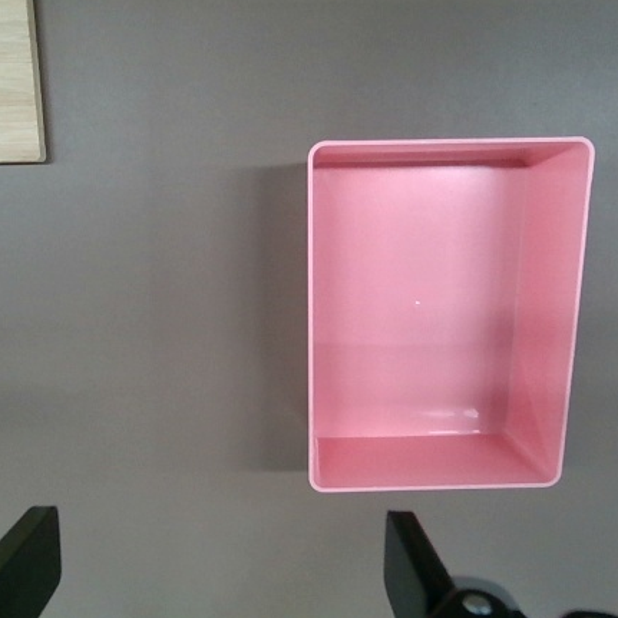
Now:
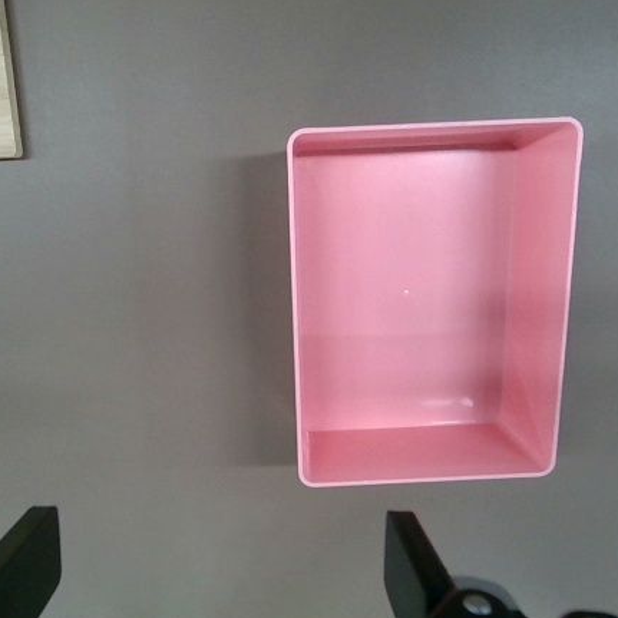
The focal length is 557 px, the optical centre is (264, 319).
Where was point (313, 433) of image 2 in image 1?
[323, 440]
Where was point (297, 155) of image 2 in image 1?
[316, 166]
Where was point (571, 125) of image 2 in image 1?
[583, 144]
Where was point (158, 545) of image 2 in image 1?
[165, 548]
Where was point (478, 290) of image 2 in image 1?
[487, 303]
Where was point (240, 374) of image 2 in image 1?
[252, 380]
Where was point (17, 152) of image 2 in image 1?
[41, 157]
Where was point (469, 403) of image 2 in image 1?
[476, 414]
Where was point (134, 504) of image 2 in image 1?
[142, 506]
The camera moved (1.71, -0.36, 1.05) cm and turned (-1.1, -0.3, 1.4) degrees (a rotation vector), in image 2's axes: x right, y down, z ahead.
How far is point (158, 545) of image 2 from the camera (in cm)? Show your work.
In image 1: (165, 548)
Lens distortion: small
Without the rotation = (165, 548) rotated by (1.1, 0.3, -1.4) degrees = (174, 538)
Disparity in x = 174 - 158 = 16 px
Pixels from centre = 174 - 264 = -90 px
Depth = (focal length × move right - pixels from centre × move ahead) / disparity = (557 × 1.71 - (-90) × 1.05) / 16 = (952.47 - (-94.5)) / 16 = 1046.97 / 16 = 65.4 cm
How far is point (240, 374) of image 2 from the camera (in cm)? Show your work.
In image 1: (252, 380)
Lens distortion: small
Without the rotation = (252, 380) rotated by (1.1, 0.3, -1.4) degrees = (256, 369)
Disparity in x = 256 - 240 = 16 px
Pixels from centre = 256 - 264 = -8 px
Depth = (focal length × move right - pixels from centre × move ahead) / disparity = (557 × 1.71 - (-8) × 1.05) / 16 = (952.47 - (-8.4)) / 16 = 960.87 / 16 = 60.1 cm
